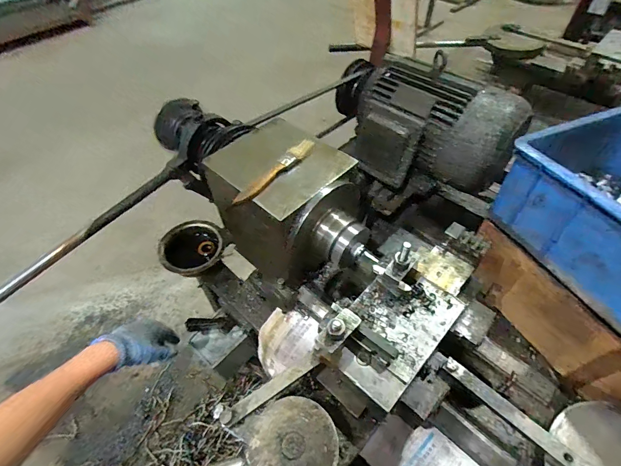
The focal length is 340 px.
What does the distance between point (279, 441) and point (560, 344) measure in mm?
476

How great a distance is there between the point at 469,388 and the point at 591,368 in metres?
0.244

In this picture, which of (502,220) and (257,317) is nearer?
(502,220)

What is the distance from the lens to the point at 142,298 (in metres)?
1.529

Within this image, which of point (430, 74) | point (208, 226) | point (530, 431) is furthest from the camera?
point (208, 226)

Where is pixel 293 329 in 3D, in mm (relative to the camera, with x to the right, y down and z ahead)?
(-32, 176, 627)

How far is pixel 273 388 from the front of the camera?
424 millimetres

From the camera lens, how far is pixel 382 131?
65.2cm

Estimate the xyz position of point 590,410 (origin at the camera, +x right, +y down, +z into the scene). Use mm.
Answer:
(342, 216, 421)

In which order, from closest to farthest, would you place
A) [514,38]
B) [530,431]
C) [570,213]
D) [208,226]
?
[530,431] < [570,213] < [208,226] < [514,38]

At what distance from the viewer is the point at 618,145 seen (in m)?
0.603

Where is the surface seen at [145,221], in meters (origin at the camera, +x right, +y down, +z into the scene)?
(-0.804, -0.056, 1.675)

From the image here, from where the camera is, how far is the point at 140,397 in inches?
50.49

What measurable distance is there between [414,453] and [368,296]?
246 millimetres

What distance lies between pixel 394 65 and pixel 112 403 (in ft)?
4.682

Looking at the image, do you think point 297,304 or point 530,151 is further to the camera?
point 297,304

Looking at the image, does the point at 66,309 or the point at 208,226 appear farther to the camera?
the point at 66,309

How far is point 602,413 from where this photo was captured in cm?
41.9

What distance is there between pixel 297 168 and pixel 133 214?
1.358 metres

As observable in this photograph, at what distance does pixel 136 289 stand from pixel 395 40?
1.397 meters

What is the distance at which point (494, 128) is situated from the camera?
1.924ft

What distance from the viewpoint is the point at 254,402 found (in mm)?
412

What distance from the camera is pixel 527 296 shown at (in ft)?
1.904
